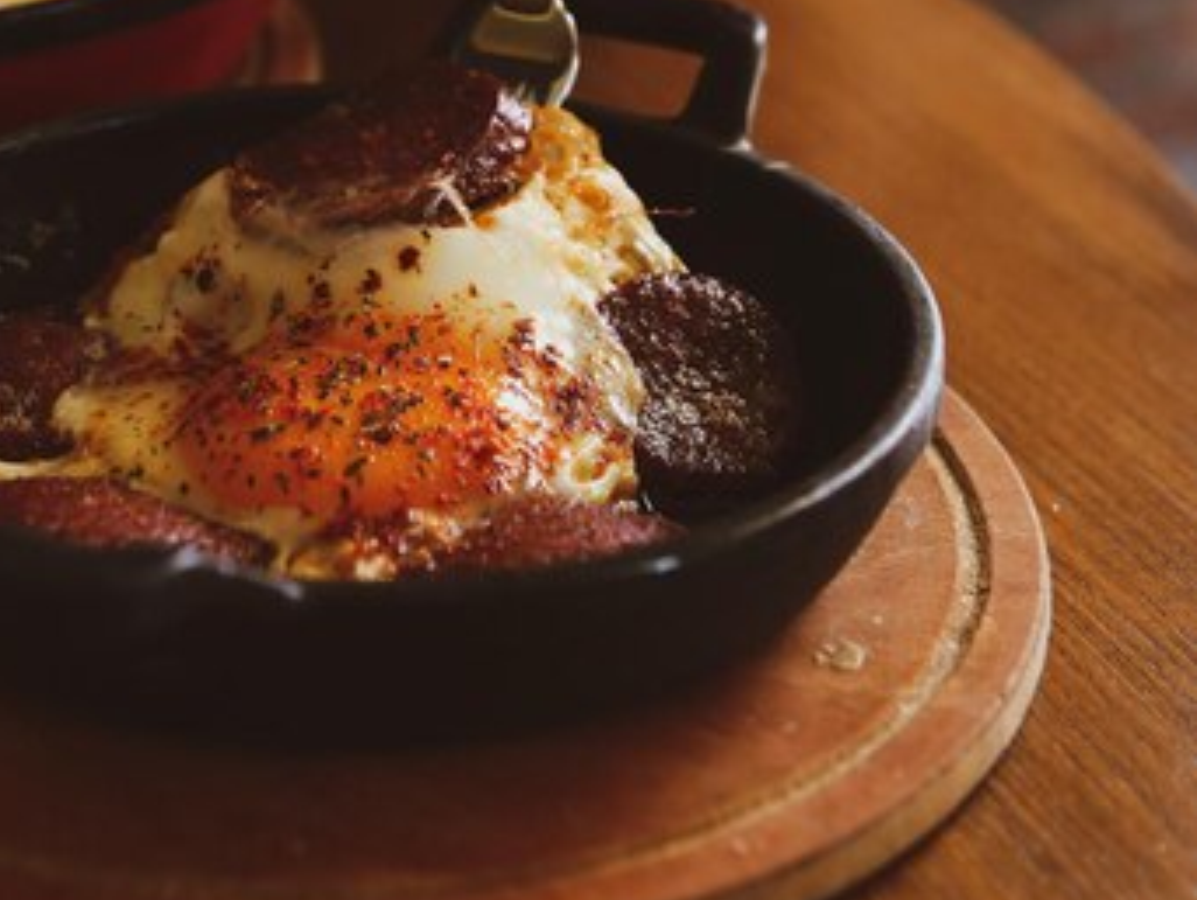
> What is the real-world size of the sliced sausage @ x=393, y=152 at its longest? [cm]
4.4
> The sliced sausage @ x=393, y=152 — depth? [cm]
57.1
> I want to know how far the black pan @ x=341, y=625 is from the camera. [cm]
48.7
